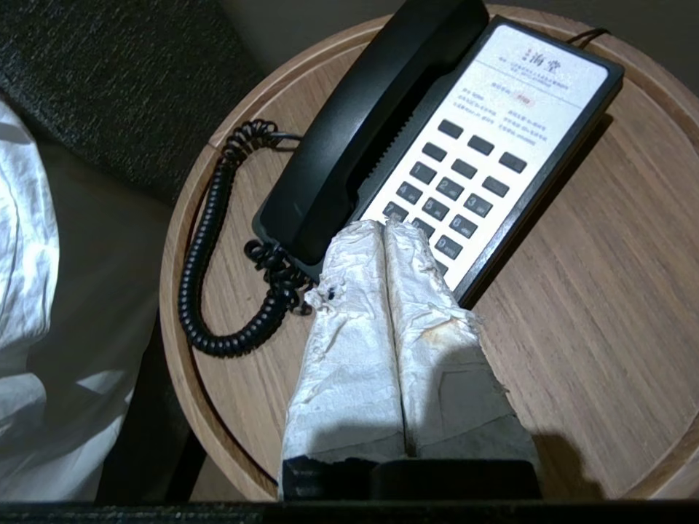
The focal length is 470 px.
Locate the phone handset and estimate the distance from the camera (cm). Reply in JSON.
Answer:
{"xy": [368, 131], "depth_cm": 28.5}

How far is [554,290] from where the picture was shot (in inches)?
11.81

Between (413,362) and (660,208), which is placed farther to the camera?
(660,208)

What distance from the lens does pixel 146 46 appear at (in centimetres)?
47.9

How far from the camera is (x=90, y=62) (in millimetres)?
428

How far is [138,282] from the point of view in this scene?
0.615 m

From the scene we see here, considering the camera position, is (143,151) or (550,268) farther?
(143,151)

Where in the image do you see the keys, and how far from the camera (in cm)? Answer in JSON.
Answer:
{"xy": [451, 187], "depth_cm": 28.8}

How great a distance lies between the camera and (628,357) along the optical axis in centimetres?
27.9

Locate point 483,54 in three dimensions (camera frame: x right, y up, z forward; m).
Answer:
(0.086, 0.133, 0.304)

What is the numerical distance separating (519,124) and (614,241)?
0.095 m

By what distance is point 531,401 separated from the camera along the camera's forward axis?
0.940 feet

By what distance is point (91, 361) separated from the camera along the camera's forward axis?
0.568 m

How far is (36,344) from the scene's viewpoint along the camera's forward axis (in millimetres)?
481

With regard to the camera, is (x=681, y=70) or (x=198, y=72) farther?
(x=198, y=72)

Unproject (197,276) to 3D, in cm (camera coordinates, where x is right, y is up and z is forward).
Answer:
(-11.7, -1.2, 36.1)

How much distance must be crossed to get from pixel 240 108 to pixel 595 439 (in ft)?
1.154

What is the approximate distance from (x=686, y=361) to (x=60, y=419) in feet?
2.018

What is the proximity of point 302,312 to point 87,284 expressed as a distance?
0.316 meters
